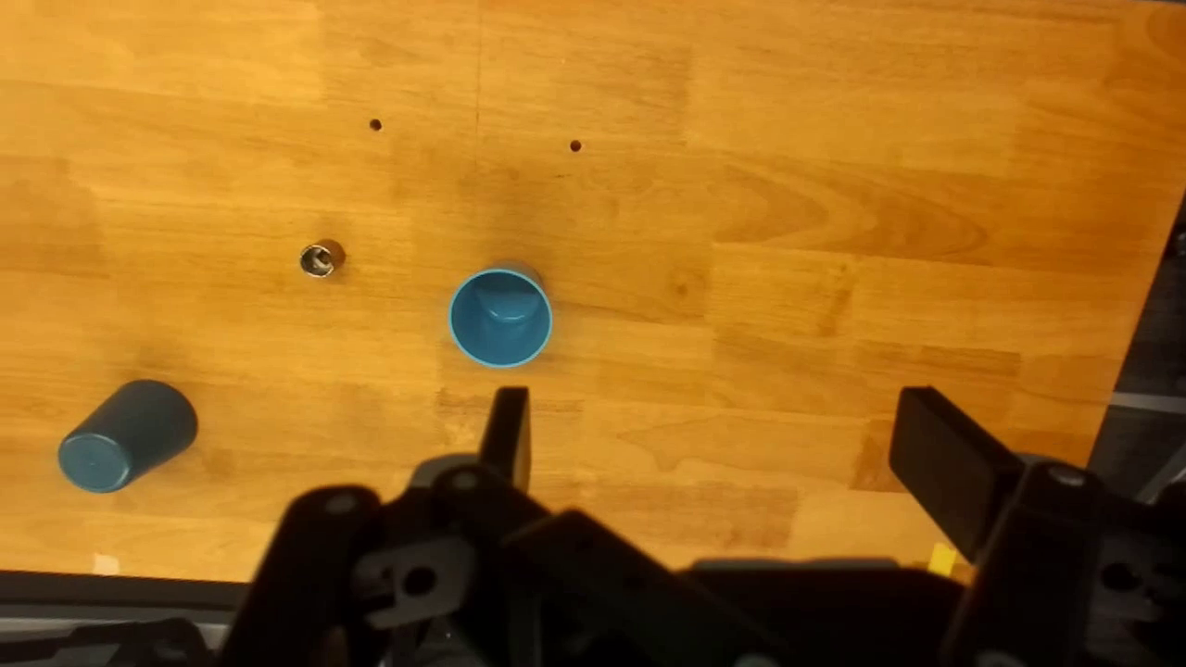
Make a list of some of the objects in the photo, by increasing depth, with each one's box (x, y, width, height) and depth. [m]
- metal socket: [299, 239, 47, 39]; 0.535 m
- blue cup: [58, 380, 140, 113]; 0.564 m
- blue cup: [448, 262, 104, 106]; 0.572 m

